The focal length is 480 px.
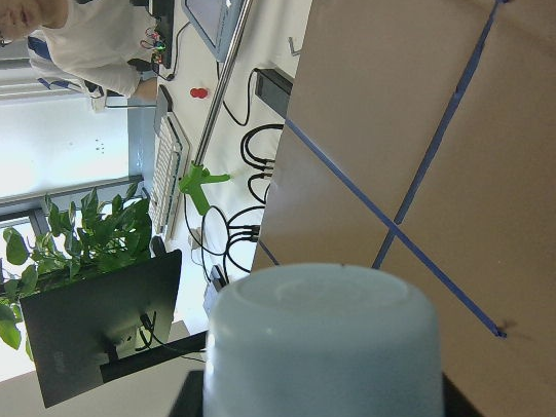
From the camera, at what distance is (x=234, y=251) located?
102.8cm

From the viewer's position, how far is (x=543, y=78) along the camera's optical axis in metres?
0.37

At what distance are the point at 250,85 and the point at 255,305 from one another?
80.0cm

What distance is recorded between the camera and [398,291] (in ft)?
0.39

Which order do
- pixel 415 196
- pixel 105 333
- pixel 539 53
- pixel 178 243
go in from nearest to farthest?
pixel 539 53 < pixel 415 196 < pixel 105 333 < pixel 178 243

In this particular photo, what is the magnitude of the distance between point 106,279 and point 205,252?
1.159ft

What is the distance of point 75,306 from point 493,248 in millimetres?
782

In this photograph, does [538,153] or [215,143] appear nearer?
[538,153]

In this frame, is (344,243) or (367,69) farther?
(344,243)

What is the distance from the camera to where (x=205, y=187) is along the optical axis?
1.16m

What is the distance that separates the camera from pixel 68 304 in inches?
35.89

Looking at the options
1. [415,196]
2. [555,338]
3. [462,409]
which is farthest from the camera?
[415,196]

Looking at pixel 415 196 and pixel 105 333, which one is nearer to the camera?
pixel 415 196

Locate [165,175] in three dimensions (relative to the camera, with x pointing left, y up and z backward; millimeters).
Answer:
(302, 90, -1291)

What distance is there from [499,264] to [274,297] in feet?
1.25

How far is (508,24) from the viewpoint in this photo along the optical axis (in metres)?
0.38

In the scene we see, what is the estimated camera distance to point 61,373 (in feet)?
3.46

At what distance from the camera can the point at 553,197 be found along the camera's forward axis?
0.38 metres

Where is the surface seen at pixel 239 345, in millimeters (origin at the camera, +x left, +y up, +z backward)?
(8, -31, -106)

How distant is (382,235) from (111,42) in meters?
1.20

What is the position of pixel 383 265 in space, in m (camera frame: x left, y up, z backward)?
(-0.127, -0.068, -0.572)

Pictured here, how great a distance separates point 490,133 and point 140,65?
1.39 metres

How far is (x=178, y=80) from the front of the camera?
1.17 m
